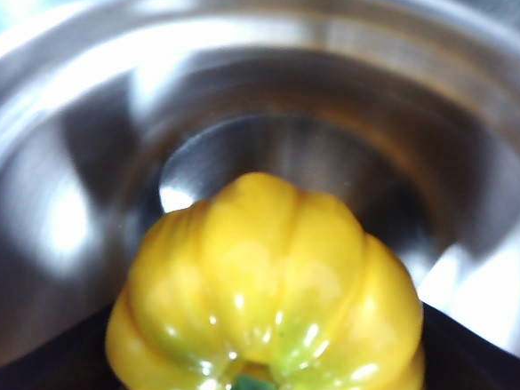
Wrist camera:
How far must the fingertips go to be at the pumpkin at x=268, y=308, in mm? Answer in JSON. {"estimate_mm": 50}
